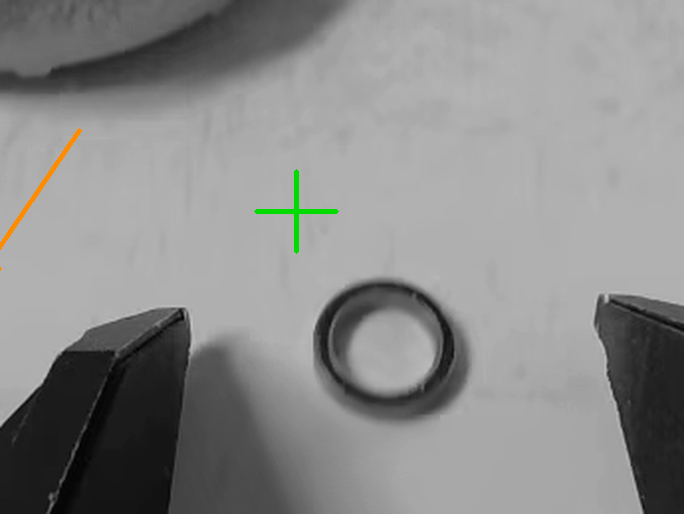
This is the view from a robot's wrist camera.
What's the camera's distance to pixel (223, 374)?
0.109 meters
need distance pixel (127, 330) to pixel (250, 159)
0.047 meters
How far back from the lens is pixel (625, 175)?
0.130 meters
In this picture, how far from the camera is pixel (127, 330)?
0.089 meters
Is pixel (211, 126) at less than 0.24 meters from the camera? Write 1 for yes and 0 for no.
1
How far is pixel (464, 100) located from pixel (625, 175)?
0.030 meters
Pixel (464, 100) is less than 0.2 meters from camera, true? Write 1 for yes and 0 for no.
1
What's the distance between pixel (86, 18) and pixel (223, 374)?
0.066 meters
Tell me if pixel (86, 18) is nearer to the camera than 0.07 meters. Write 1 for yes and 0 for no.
0
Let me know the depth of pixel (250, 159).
0.129 meters
